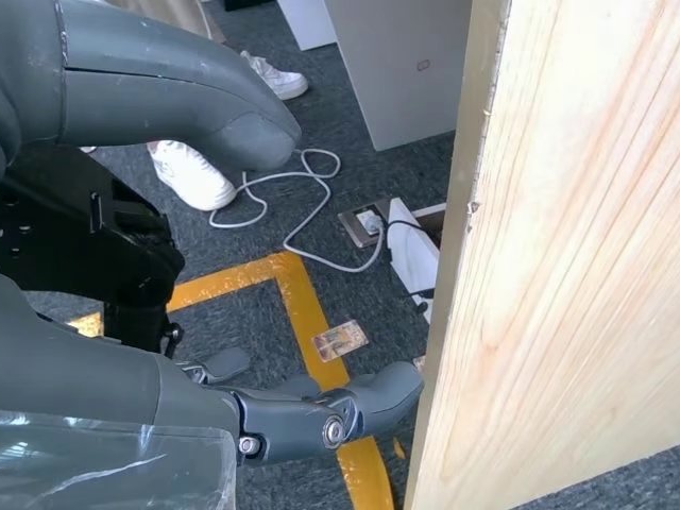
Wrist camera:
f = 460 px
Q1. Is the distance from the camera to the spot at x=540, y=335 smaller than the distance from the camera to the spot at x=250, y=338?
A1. yes

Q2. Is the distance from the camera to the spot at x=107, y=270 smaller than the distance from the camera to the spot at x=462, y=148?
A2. no

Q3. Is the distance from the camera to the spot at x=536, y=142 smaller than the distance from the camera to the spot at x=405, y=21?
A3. yes

